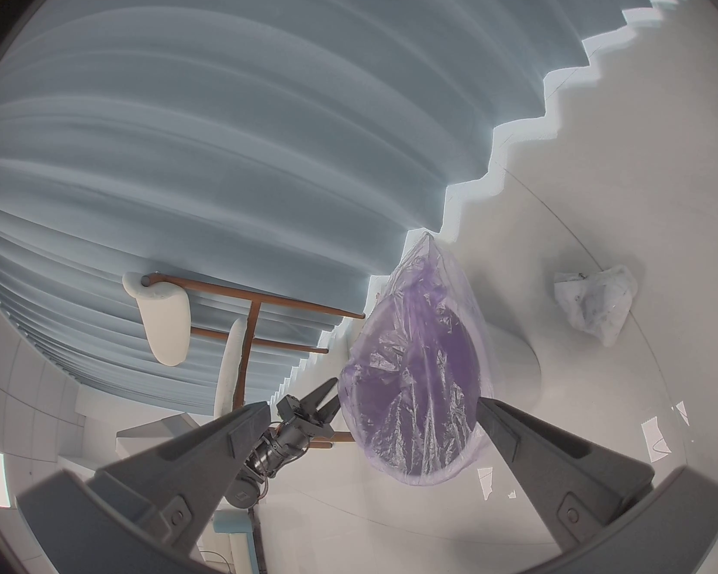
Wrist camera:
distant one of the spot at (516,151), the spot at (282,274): the spot at (282,274)
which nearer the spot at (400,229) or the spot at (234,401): the spot at (234,401)
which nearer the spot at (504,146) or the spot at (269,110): the spot at (269,110)
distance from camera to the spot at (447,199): 55.6 cm
